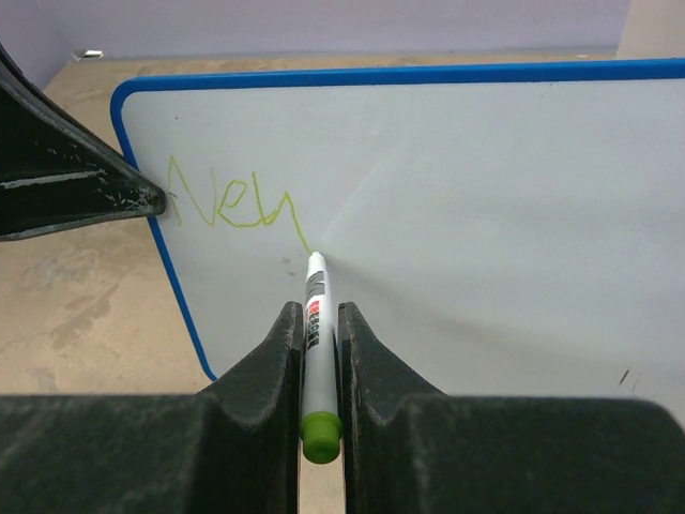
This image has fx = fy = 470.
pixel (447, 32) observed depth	54.6 centimetres.
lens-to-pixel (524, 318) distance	20.9 centimetres.
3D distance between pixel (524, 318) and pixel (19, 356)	40.8 centimetres.
